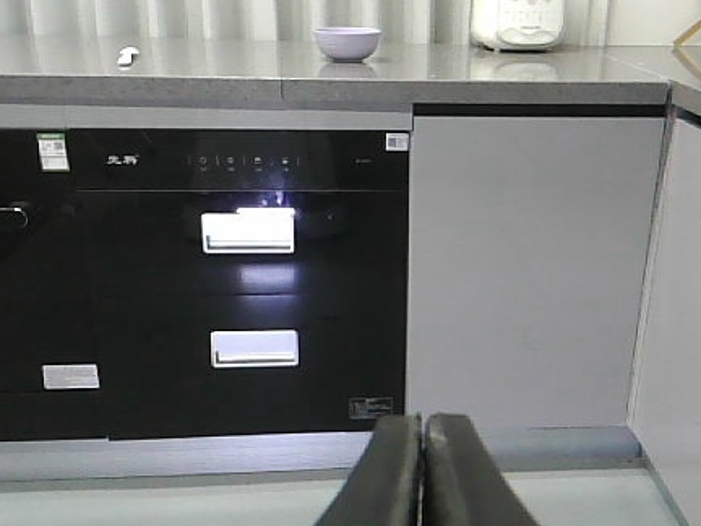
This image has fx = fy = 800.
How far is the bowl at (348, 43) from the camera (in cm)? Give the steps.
Actual size ≈ 11.6 cm
Opposite edges: (317, 43), (377, 43)
Size in pixels = 377 − 317 = 60 px
Distance = focal length × actual size ÷ size in pixels = 800 × 11.6 ÷ 60 = 154.7 cm
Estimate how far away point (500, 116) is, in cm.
143.5
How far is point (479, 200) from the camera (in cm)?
149.4
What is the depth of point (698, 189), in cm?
134.4
